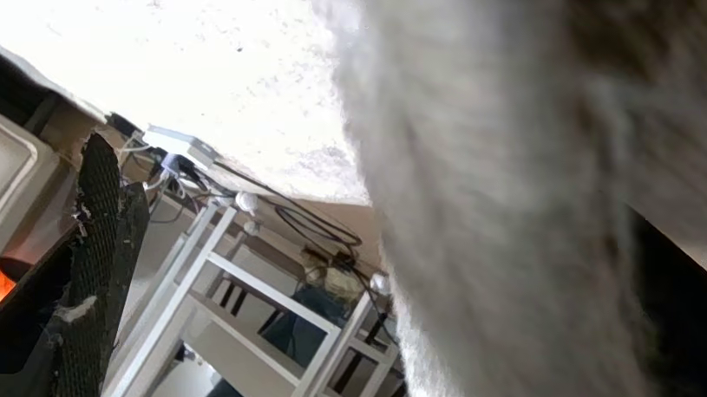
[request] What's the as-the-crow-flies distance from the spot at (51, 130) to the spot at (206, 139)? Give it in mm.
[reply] They're about 940mm apart.
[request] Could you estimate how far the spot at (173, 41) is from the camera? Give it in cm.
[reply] About 51cm from the camera.
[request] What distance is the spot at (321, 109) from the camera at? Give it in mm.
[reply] It's roughly 458mm from the lens.
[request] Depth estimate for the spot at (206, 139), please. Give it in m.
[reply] Estimated at 0.88m.
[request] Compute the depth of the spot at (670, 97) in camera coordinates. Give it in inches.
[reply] It's roughly 9in from the lens.
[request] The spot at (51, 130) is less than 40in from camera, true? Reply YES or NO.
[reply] NO
